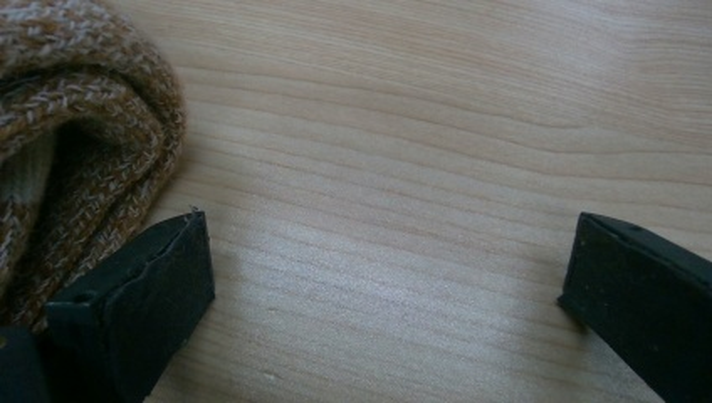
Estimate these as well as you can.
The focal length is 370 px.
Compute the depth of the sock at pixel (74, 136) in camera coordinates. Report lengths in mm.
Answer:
83 mm.
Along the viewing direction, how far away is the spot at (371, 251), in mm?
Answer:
100 mm.
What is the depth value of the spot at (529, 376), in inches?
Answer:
3 in.
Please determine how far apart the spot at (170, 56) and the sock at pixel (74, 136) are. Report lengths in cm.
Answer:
6 cm.
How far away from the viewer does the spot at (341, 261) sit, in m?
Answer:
0.10 m.
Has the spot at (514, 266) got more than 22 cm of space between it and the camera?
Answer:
No.
